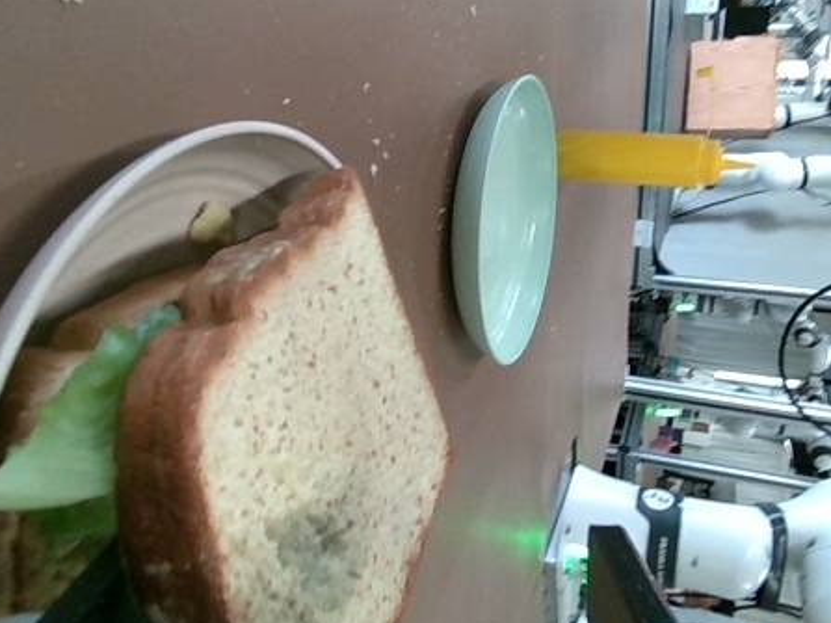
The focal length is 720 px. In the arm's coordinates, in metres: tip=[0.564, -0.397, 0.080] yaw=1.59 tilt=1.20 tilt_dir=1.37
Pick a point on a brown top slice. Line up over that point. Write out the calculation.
Brown top slice: pixel (296, 447)
Spot straight below the gripper: (323, 527)
Offset right in the picture ≈ -0.003 m
Offset up in the picture ≈ 0.022 m
Picture right, in the arm's axes = (cos(yaw), sin(yaw)) = (cos(1.59), sin(1.59)) = (-0.019, 1.000)
Picture up, in the arm's axes = (-sin(yaw), cos(yaw)) = (-1.000, -0.019)
Move = offset right · picture right + offset up · picture up = -0.003 · (-0.019, 1.000) + 0.022 · (-1.000, -0.019) = (-0.022, -0.003) m
Goal = tip + move = (0.564, -0.397) + (-0.022, -0.003) = (0.542, -0.400) m
Length of the move = √((-0.022)² + (-0.003)²) = 0.022 m
Already lined up (within 0.02 m)? 0.022 ≥ 0.02, so no
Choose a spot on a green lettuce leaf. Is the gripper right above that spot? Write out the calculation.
Green lettuce leaf: pixel (75, 419)
Spot straight below the gripper: (323, 527)
Offset right in the picture ≈ -0.031 m
Offset up in the picture ≈ 0.038 m
Picture right, in the arm's axes = (cos(yaw), sin(yaw)) = (cos(1.59), sin(1.59)) = (-0.019, 1.000)
Picture up, in the arm's axes = (-sin(yaw), cos(yaw)) = (-1.000, -0.019)
Move = offset right · picture right + offset up · picture up = -0.031 · (-0.019, 1.000) + 0.038 · (-1.000, -0.019) = (-0.037, -0.032) m
Goal = tip + move = (0.564, -0.397) + (-0.037, -0.032) = (0.527, -0.429) m
Length of the move = √((-0.037)² + (-0.032)²) = 0.049 m
Lined up (within 0.02 m)? 0.049 ≥ 0.02, so no
